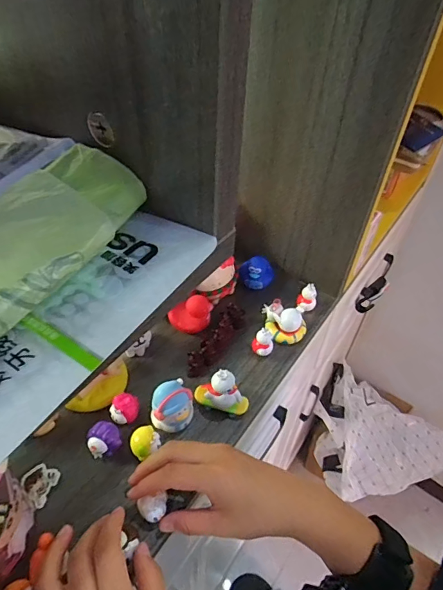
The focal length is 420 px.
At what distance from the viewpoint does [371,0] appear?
1.129ft

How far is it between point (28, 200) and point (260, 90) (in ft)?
1.166

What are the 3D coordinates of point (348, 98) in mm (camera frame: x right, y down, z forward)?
(121, -186, 398)

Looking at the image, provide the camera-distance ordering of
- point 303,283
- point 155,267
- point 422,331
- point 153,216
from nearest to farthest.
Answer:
point 155,267
point 153,216
point 303,283
point 422,331

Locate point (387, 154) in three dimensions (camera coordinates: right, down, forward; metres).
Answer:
(0.163, -0.138, 0.410)

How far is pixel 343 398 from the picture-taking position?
951 mm

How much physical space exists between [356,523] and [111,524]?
7.58 inches

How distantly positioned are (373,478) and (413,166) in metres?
0.764

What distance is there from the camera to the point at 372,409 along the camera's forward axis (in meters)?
1.038

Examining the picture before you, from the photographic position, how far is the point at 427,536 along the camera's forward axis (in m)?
1.311

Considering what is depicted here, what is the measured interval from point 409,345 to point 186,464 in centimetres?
113.5

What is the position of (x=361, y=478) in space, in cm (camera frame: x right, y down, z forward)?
(34.5, 45.3, 102.3)

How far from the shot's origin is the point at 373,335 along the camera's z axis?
4.537ft

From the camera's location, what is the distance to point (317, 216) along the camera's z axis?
496 mm

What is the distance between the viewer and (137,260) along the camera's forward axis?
0.548 feet

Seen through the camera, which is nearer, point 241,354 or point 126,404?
point 126,404

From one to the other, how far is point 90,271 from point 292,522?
0.901ft

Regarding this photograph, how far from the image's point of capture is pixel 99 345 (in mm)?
140

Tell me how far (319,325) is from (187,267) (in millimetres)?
410

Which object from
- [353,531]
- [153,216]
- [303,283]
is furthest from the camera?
[303,283]

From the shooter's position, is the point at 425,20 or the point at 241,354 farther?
the point at 241,354

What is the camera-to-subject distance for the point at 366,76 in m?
0.378

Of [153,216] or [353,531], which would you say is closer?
[153,216]
